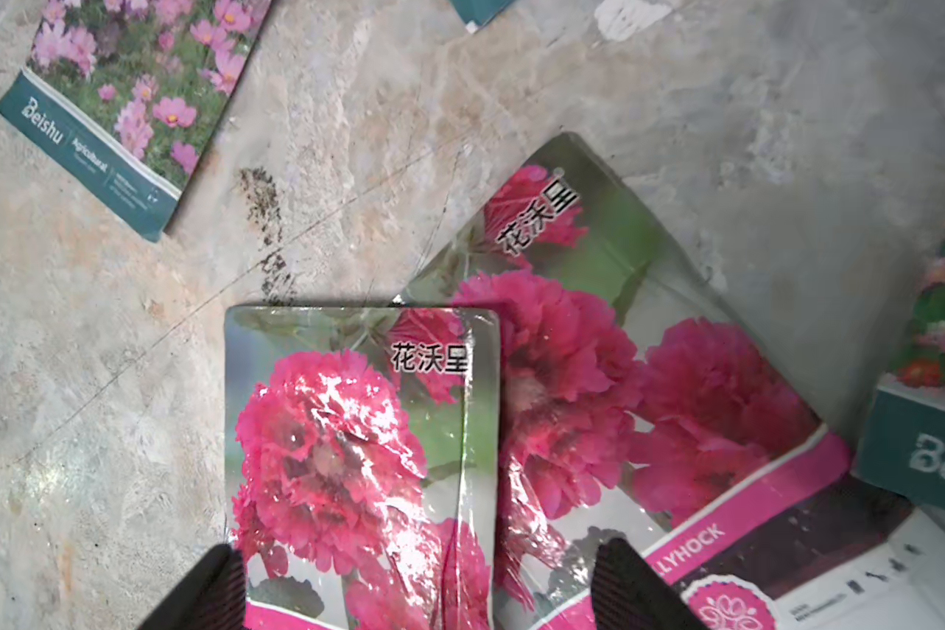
Question: How long is a straight line from the fingertips to the magenta hollyhock packet at pixel (361, 393)?
Answer: 8.0 centimeters

